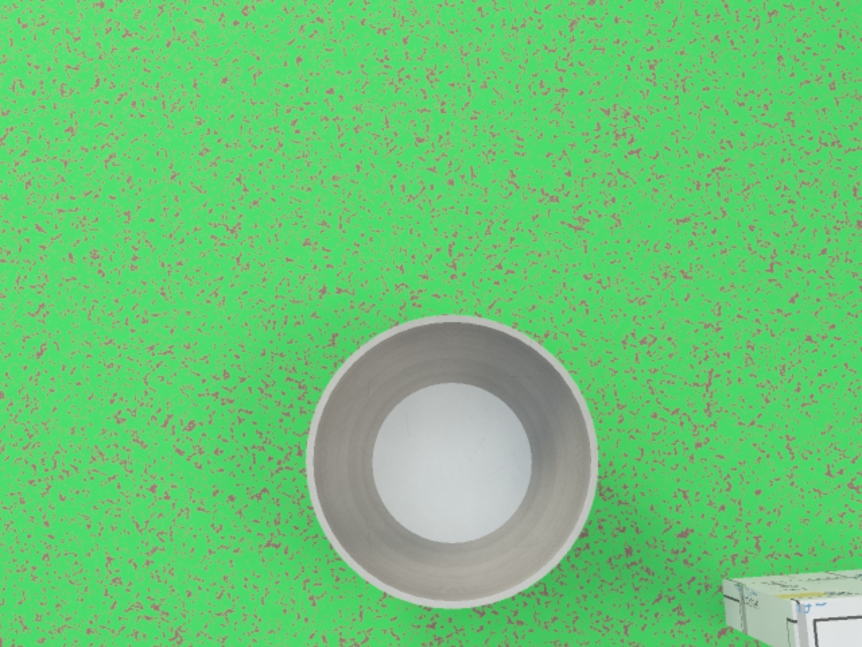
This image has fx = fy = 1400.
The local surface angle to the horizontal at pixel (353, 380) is 72°.
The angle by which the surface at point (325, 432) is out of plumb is 15°.
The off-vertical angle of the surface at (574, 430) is 20°.
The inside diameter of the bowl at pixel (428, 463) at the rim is 3 inches.
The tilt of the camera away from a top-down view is 7°.
